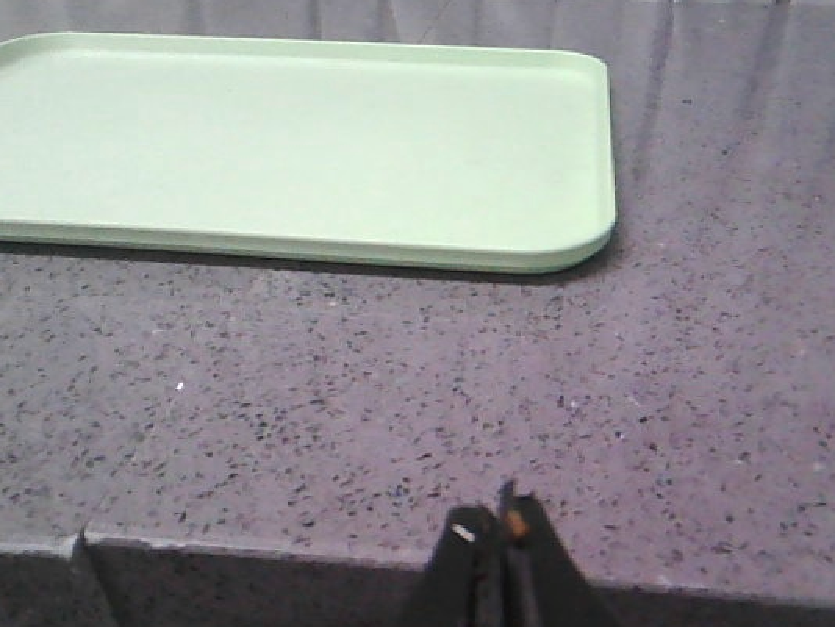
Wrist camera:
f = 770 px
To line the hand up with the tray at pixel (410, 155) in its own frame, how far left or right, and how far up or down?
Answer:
Move the gripper 3.9 cm left and 3.0 cm up.
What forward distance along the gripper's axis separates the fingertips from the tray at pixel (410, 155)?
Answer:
I'd say 27.4 cm.
